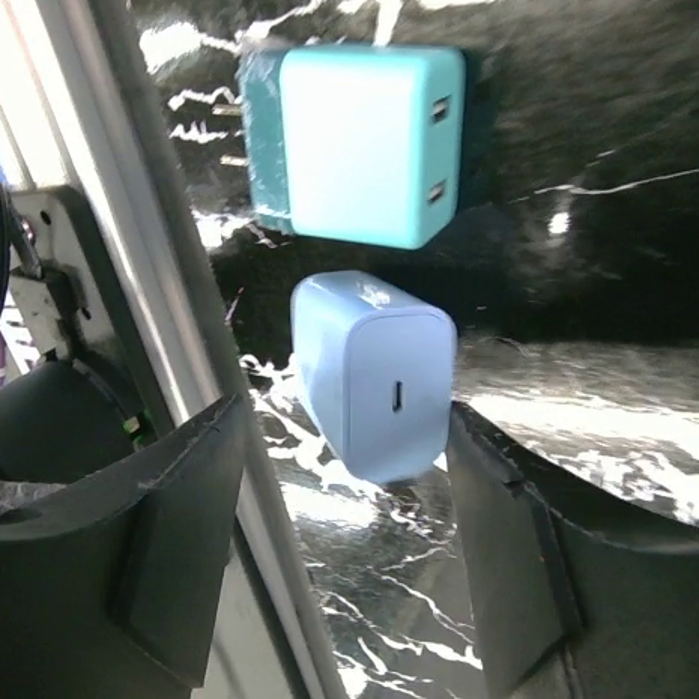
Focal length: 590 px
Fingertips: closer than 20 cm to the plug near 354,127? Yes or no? Yes.
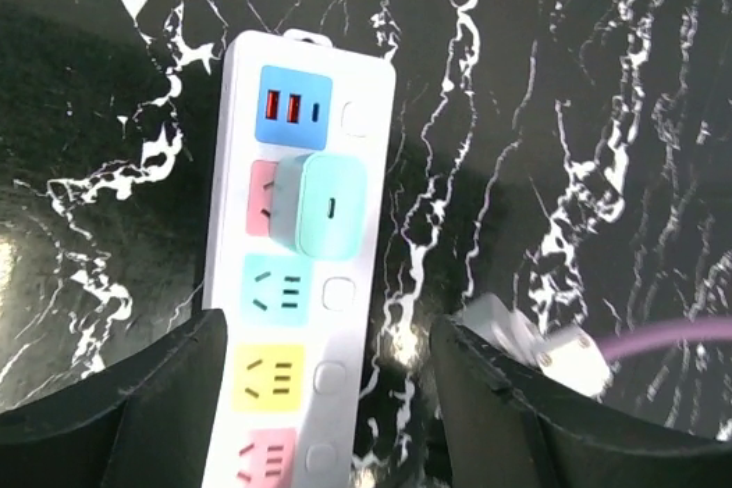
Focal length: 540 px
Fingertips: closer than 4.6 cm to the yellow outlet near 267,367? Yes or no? No.
